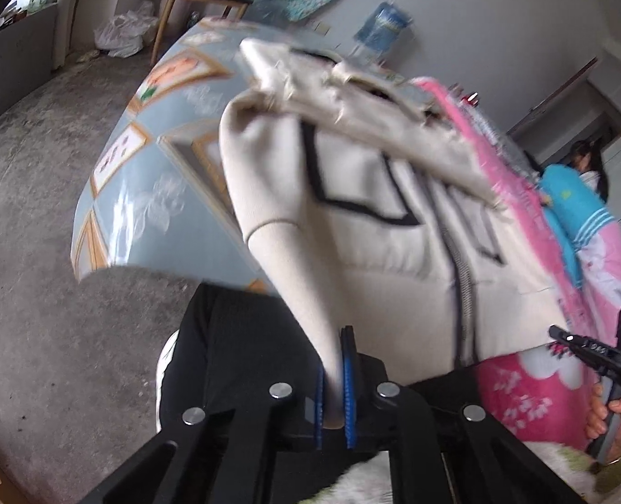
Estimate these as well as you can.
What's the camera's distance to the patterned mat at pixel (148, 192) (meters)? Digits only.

0.160

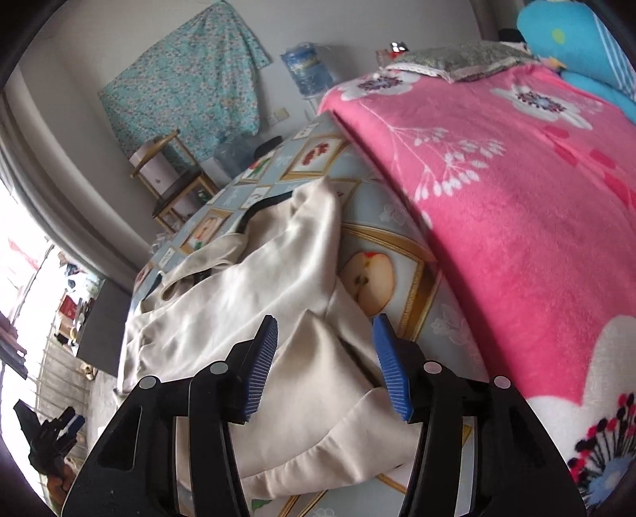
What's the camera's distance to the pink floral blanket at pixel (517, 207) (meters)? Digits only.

0.172

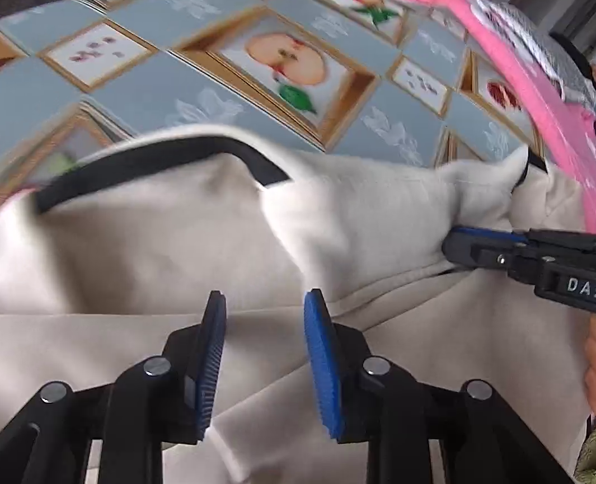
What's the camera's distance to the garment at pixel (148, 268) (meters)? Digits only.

0.139

